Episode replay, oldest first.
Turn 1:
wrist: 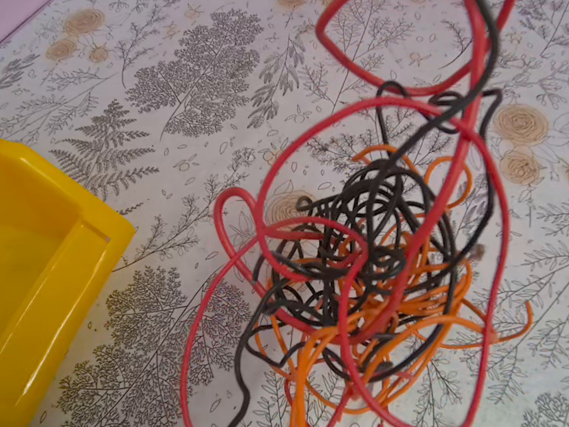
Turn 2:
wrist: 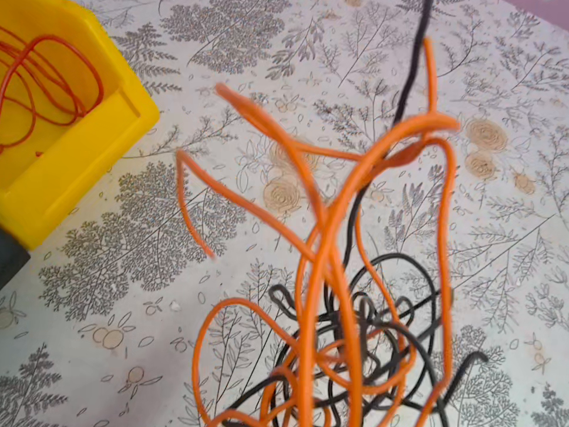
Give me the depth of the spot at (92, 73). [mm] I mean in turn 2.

271

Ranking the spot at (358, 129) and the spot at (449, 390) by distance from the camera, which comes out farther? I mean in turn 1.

spot at (358, 129)

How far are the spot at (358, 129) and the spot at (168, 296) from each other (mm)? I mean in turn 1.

178

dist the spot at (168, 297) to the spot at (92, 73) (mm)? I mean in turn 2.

144

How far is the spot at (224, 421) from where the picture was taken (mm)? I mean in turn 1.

202

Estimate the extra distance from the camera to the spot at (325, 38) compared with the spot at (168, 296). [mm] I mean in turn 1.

109

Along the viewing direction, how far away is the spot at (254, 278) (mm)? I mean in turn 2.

253

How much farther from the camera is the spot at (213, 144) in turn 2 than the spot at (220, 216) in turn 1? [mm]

56

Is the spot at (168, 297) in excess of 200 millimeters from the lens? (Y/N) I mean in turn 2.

Y

